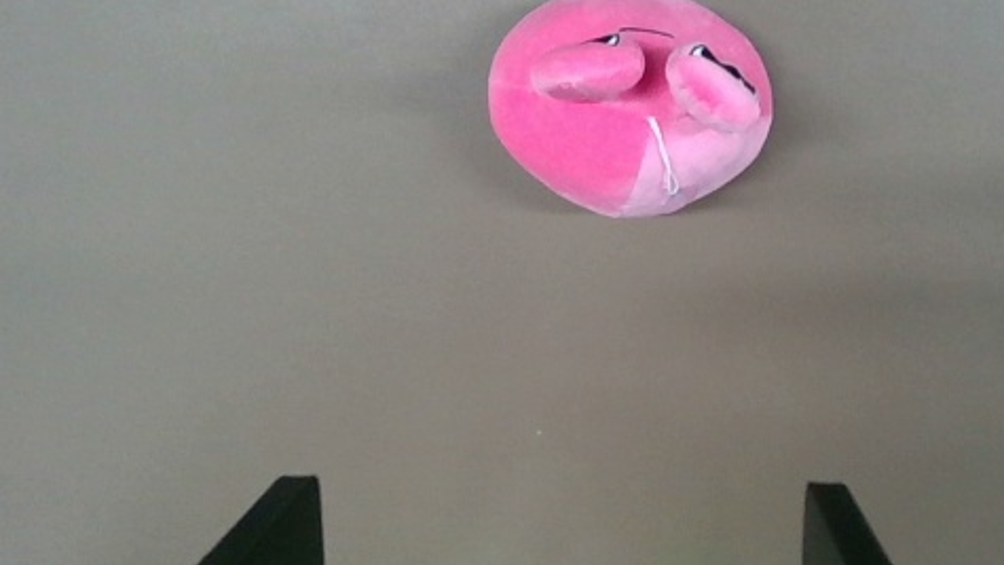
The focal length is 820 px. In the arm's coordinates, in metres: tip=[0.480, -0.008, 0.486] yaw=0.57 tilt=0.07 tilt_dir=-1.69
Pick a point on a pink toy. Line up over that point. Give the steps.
Pink toy: at (630, 98)
Spot straight below the gripper: (627, 220)
Error right in the image ≈ 0.008 m
Error up in the image ≈ 0.090 m
Image right, in the arm's axes = (cos(yaw), sin(yaw)) = (cos(0.57), sin(0.57)) = (0.842, 0.540)
Image up, in the arm's axes = (-sin(yaw), cos(yaw)) = (-0.540, 0.842)
Move = error right × image right + error up × image up = 0.008 × (0.842, 0.540) + 0.090 × (-0.540, 0.842) = (-0.042, 0.080) m
Target = tip + move = (0.480, -0.008) + (-0.042, 0.080) = (0.438, 0.072) m
Distance to move = √((-0.042)² + 0.080²) = 0.090 m
Lined up to begin with (within 0.02 m)? 0.090 ≥ 0.02, so no
